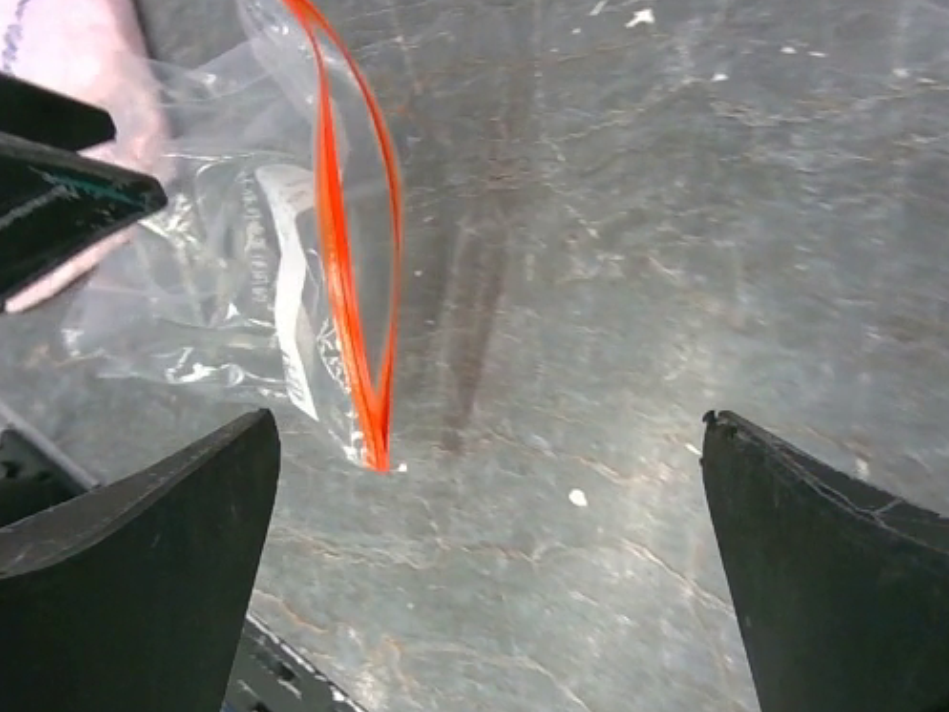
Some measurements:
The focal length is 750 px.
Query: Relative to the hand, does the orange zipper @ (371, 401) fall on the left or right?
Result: left
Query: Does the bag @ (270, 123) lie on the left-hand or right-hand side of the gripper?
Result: left
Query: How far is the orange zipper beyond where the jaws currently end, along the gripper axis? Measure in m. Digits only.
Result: 0.098
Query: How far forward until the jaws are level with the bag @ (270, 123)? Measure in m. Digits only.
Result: 0.296
